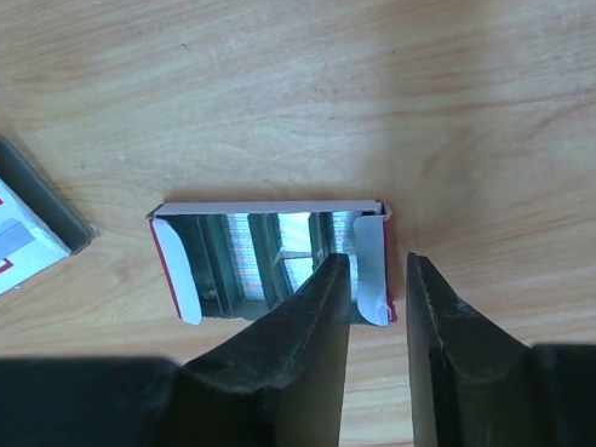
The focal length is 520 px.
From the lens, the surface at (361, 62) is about 12.9 centimetres away.
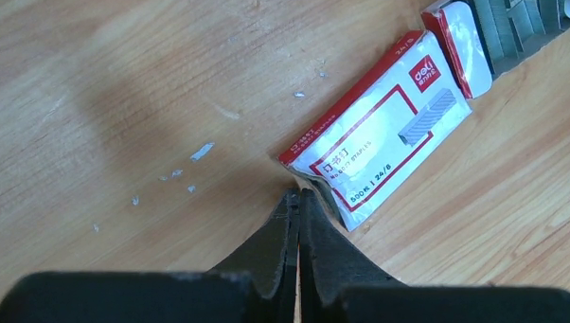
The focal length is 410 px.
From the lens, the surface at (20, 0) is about 10.8 centimetres away.
